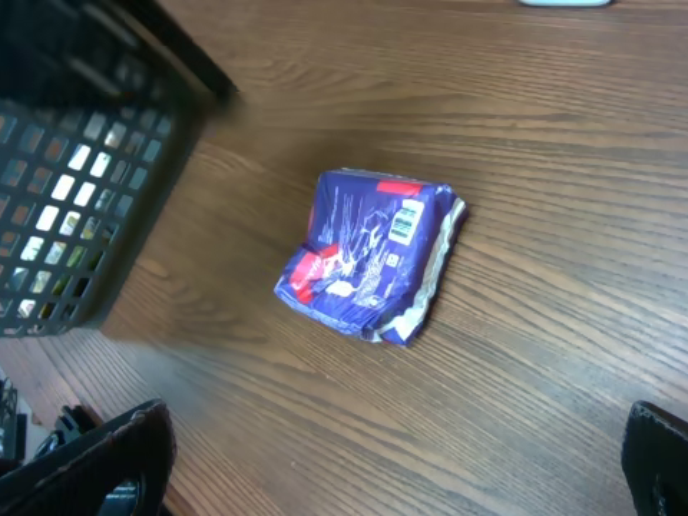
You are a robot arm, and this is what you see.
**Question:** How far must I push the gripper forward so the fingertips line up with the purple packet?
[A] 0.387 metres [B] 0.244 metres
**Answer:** B

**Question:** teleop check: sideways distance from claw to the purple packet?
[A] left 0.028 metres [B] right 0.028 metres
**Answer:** A

